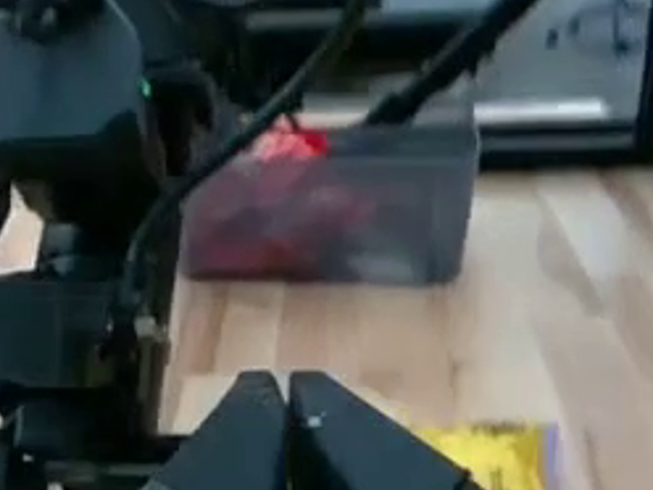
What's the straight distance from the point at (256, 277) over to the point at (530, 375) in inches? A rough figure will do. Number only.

7

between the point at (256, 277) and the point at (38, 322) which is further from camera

point at (256, 277)

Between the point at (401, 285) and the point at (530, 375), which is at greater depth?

point at (401, 285)

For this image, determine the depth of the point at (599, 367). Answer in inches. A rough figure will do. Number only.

17

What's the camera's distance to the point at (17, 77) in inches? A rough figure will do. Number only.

11

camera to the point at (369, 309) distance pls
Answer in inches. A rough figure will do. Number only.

19

